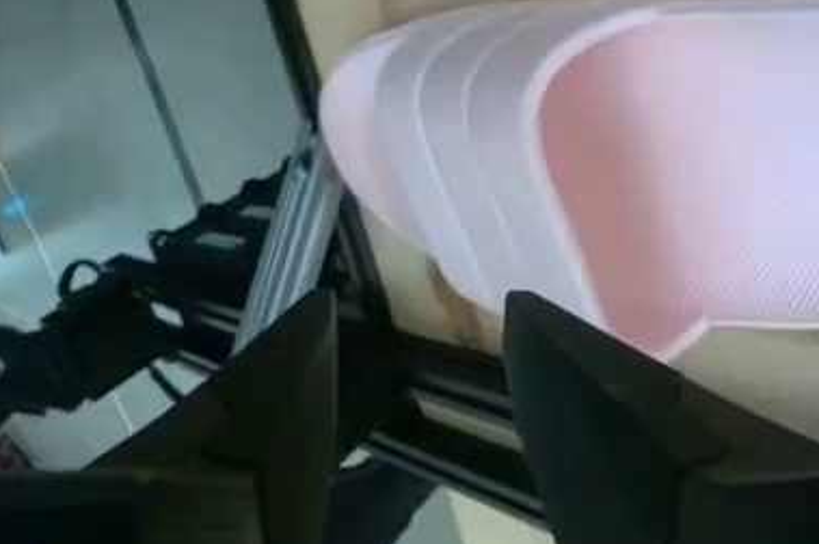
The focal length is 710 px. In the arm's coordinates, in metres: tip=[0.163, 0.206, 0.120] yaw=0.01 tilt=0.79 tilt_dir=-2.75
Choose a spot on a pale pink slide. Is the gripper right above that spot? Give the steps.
Pale pink slide: pixel (766, 156)
Where the gripper would land: (740, 62)
Error right in the picture ≈ 0.014 m
Error up in the picture ≈ -0.024 m
Picture right, in the arm's axes = (cos(yaw), sin(yaw)) = (cos(0.01), sin(0.01)) = (1.000, 0.010)
Picture up, in the arm's axes = (-sin(yaw), cos(yaw)) = (-0.010, 1.000)
Move = error right · picture right + error up · picture up = 0.014 · (1.000, 0.010) + (-0.024) · (-0.010, 1.000) = (0.014, -0.024) m
Target = tip + move = (0.163, 0.206) + (0.014, -0.024) = (0.177, 0.182) m
Distance to move = √(0.014² + (-0.024)²) = 0.028 m
Lined up (within 0.02 m)? 0.028 ≥ 0.02, so no
